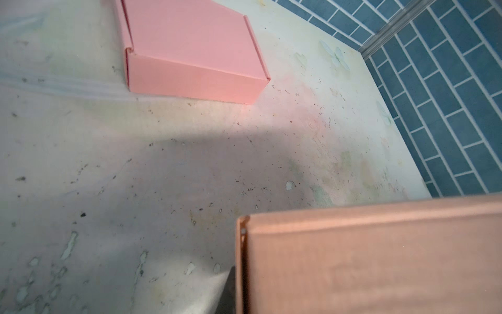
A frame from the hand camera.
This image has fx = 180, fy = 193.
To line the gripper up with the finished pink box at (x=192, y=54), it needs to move 47 millimeters to the left.
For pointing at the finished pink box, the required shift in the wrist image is up.
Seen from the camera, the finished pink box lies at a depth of 169 millimeters.
